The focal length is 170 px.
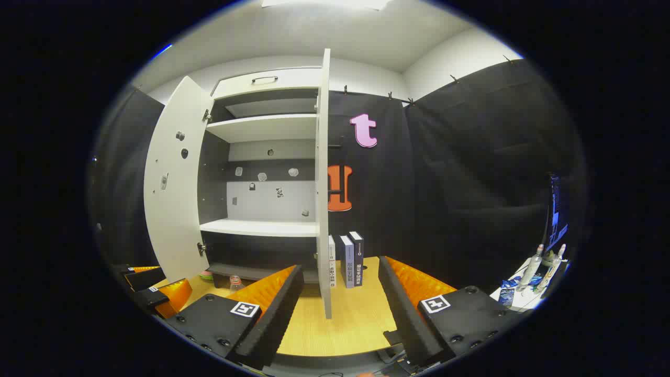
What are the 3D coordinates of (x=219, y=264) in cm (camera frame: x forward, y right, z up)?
(55.6, -52.8, -36.8)

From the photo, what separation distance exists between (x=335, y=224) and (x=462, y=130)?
110.6 cm

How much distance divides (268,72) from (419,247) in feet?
5.151

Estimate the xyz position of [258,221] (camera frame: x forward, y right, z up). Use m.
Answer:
(0.723, -0.368, -0.156)

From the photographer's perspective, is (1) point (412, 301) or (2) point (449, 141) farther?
(2) point (449, 141)

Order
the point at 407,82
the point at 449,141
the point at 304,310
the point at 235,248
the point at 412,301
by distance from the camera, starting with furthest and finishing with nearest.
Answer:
1. the point at 407,82
2. the point at 449,141
3. the point at 235,248
4. the point at 304,310
5. the point at 412,301

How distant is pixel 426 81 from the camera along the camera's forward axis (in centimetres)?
137.7

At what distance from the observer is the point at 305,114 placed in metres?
0.569

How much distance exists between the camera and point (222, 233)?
2.327ft

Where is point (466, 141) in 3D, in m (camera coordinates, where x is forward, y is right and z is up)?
(0.759, 0.812, 0.361)

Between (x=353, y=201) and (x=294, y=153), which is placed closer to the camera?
(x=294, y=153)

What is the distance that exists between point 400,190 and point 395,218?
23.2 cm

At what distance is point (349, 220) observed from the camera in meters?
1.083

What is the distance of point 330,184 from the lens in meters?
1.047

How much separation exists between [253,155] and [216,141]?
230mm

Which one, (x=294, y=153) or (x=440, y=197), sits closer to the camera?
(x=294, y=153)

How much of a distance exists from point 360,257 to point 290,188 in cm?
52.0

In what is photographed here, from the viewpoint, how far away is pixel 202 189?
1.794ft

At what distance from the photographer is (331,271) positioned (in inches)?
27.11

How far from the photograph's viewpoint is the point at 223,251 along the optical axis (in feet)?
2.238

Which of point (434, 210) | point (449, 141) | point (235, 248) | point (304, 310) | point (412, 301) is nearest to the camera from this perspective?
point (412, 301)

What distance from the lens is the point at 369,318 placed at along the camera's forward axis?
0.436m

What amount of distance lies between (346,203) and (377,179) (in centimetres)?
28.5
